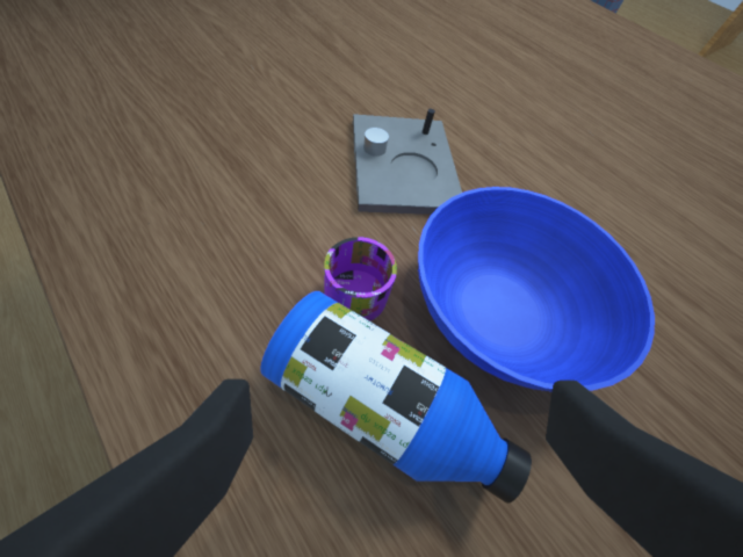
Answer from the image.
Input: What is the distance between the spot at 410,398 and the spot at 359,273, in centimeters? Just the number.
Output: 13.2
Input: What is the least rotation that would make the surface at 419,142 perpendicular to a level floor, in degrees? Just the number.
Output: 90
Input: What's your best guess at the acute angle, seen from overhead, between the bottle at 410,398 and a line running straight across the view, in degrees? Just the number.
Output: 31
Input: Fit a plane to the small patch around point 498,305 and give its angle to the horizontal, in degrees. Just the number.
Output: 0
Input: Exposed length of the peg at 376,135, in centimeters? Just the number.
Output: 1.6
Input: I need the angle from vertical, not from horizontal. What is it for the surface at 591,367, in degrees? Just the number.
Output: 30
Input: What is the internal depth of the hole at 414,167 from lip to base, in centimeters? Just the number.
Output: 0.4
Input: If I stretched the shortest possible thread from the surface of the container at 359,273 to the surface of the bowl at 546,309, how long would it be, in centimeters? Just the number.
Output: 1.5
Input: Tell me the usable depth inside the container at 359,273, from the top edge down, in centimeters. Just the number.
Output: 3.9
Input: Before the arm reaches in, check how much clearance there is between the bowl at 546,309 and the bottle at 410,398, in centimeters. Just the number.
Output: 1.3
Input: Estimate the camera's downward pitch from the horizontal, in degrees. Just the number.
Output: 56
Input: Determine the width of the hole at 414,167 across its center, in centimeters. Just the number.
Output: 4.9
